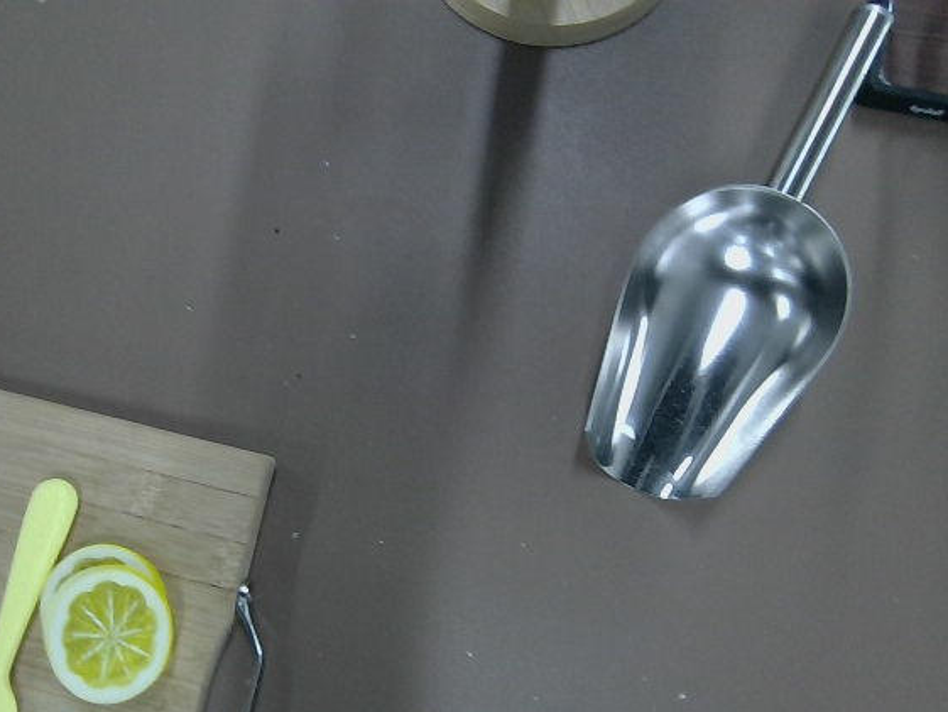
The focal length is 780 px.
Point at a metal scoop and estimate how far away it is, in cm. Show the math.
Pixel: (734, 303)
Edge pixels: (692, 199), (844, 316)
Size in pixels = sqrt((844 - 692)^2 + (316 - 199)^2) = 192 px
True size ≈ 8.5 cm
Distance = focal length * true size / size in pixels = 780 * 8.5 / 192 = 34.5 cm
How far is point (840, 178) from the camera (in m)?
0.397
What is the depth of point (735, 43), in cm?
40.6
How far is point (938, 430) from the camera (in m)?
0.383
